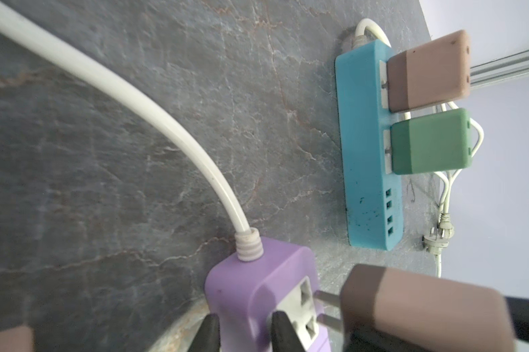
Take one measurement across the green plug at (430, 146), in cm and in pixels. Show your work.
Real span: about 4.0 cm
Opposite edges: (428, 115), (433, 171)
Span in the image = sqrt((433 - 428)^2 + (171 - 115)^2) = 56 px
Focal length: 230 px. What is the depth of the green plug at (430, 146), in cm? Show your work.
Depth = focal length * real span / span in the image = 230 * 4.0 / 56 = 16.4 cm
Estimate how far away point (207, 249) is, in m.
0.11
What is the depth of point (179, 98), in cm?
10.1
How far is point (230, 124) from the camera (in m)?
0.12
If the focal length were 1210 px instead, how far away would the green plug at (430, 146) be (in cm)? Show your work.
Depth = focal length * real span / span in the image = 1210 * 4.0 / 56 = 86.4 cm
